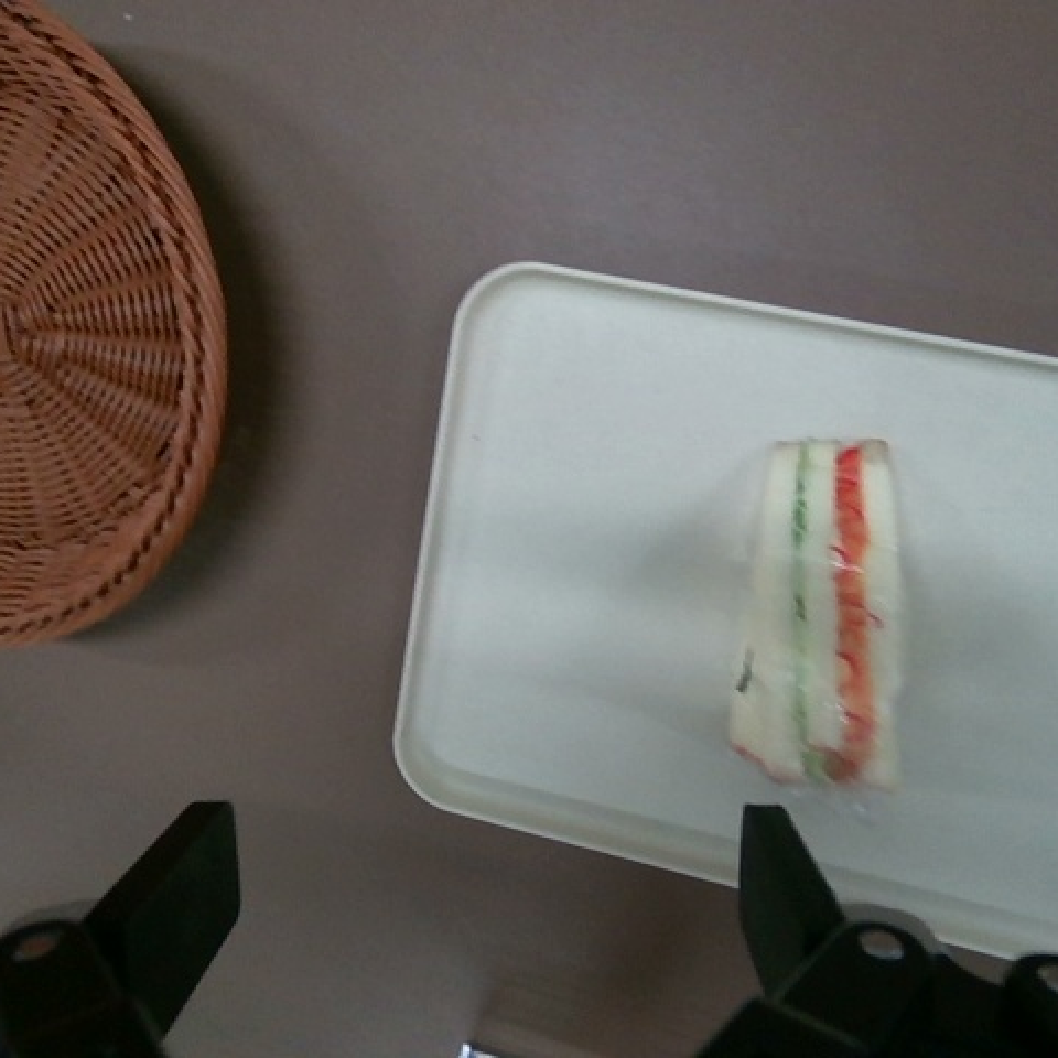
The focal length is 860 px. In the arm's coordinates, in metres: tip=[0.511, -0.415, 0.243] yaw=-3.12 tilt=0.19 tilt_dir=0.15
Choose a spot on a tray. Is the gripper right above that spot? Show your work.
Tray: pixel (576, 574)
Spot straight below the gripper: (624, 557)
Error right in the picture ~ -0.023 m
Error up in the picture ~ -0.009 m
Picture right, in the arm's axes = (cos(yaw), sin(yaw)) = (cos(-3.12), sin(-3.12)) = (-1.000, -0.022)
Picture up, in the arm's axes = (-sin(yaw), cos(yaw)) = (0.022, -1.000)
Move = error right * picture right + error up * picture up = -0.023 * (-1.000, -0.022) + (-0.009) * (0.022, -1.000) = (0.023, 0.010) m
New position = tip + move = (0.511, -0.415) + (0.023, 0.010) = (0.534, -0.405) m
Distance to move = sqrt(0.023**2 + 0.010**2) = 0.025 m
Lined up (within 0.02 m)? 0.025 >= 0.02, so no
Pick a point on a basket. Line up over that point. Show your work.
Basket: pixel (5, 331)
Spot straight below the gripper: (624, 557)
Error right in the picture ~ -0.300 m
Error up in the picture ~ 0.105 m
Picture right, in the arm's axes = (cos(yaw), sin(yaw)) = (cos(-3.12), sin(-3.12)) = (-1.000, -0.022)
Picture up, in the arm's axes = (-sin(yaw), cos(yaw)) = (0.022, -1.000)
Move = error right * picture right + error up * picture up = -0.300 * (-1.000, -0.022) + 0.105 * (0.022, -1.000) = (0.302, -0.098) m
New position = tip + move = (0.511, -0.415) + (0.302, -0.098) = (0.813, -0.513) m
Distance to move = sqrt(0.302**2 + (-0.098)**2) = 0.318 m
Lined up already (within 0.02 m)? 0.318 >= 0.02, so no
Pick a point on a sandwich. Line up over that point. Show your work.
Sandwich: pixel (825, 618)
Spot straight below the gripper: (624, 557)
Error right in the picture ~ 0.085 m
Error up in the picture ~ -0.014 m
Picture right, in the arm's axes = (cos(yaw), sin(yaw)) = (cos(-3.12), sin(-3.12)) = (-1.000, -0.022)
Picture up, in the arm's axes = (-sin(yaw), cos(yaw)) = (0.022, -1.000)
Move = error right * picture right + error up * picture up = 0.085 * (-1.000, -0.022) + (-0.014) * (0.022, -1.000) = (-0.085, 0.012) m
New position = tip + move = (0.511, -0.415) + (-0.085, 0.012) = (0.426, -0.403) m
Distance to move = sqrt((-0.085)**2 + 0.012**2) = 0.086 m
Lined up already (within 0.02 m)? 0.086 >= 0.02, so no
